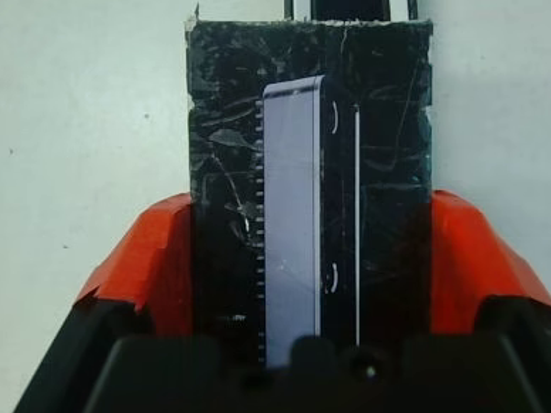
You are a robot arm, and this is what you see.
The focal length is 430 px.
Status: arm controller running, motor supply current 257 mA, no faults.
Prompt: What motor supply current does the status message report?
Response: The motor supply current is reported as 257 mA.

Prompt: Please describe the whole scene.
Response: A gripper with a finger on each side is over a pale surface with a few small dark specks. Between the fingers is a dark, scuffed rectangular object with a picture of a long, pale-topped item on it. Part of another dark item with a light edge shows at the top of the view.

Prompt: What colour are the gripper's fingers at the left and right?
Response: Bright red or orange-red

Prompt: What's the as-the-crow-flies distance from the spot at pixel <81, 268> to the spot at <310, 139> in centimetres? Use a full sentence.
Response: distance from the spot at pixel <81, 268> to the spot at <310, 139> is roughly 15.0 centimetres

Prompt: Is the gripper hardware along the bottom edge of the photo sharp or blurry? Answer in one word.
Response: Blurry

